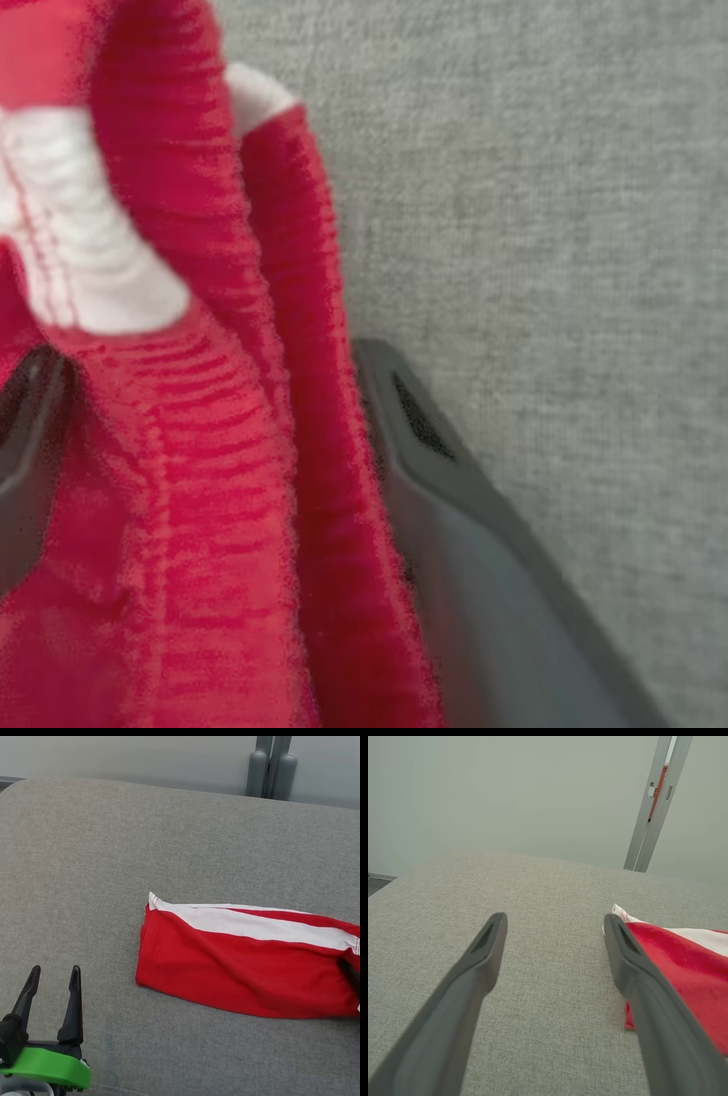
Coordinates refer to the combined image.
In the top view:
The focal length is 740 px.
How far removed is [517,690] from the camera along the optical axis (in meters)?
0.070

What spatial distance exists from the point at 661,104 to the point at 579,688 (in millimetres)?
67

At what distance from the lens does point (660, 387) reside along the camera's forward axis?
91 millimetres

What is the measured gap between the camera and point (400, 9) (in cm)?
10.7

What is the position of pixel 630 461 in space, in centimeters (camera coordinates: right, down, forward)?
(2.8, 1.0, 9.1)

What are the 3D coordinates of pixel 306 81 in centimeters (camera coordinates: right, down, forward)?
(-0.8, -4.2, 10.7)

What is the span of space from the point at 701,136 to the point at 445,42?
0.111ft

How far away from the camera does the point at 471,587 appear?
0.076m

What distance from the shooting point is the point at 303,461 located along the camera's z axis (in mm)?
89

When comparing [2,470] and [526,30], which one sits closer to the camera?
[2,470]

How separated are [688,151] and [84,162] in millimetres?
71

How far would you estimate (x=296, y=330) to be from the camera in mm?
91

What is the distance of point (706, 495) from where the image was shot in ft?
0.292

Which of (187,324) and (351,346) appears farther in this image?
(351,346)

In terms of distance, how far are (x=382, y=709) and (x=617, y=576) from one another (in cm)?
2.9

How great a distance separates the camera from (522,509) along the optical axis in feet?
0.301

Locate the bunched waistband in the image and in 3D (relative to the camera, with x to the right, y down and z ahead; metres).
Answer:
(196, 430), at (-0.018, 0.008, 0.081)
